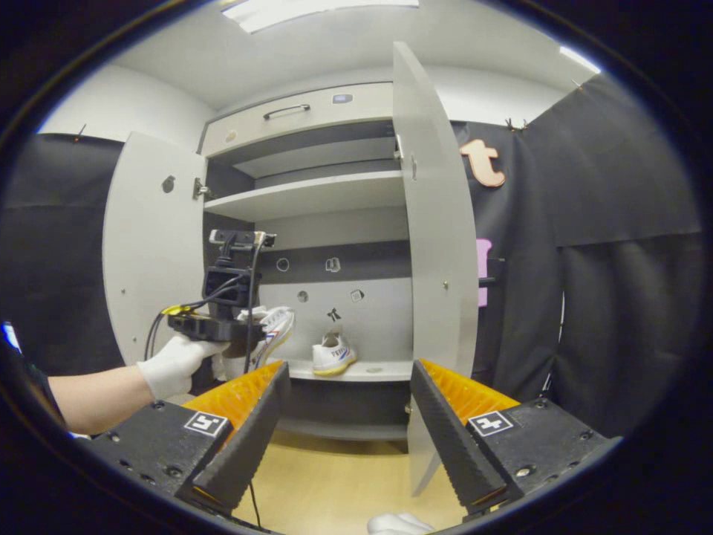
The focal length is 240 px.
In this image, the spot at 518,354 is behind the spot at 379,255 by roughly 13.6 cm.
The spot at 253,173 appears at a camera distance of 68.2 cm.
The image puts the spot at 333,174 at a depth of 70.9 cm.
Straight-line distance, the spot at 518,354 to the spot at 253,173: 136.4 cm.
Comparing the spot at 143,246 and the spot at 269,300, the smaller distance from the camera belongs to the spot at 143,246.
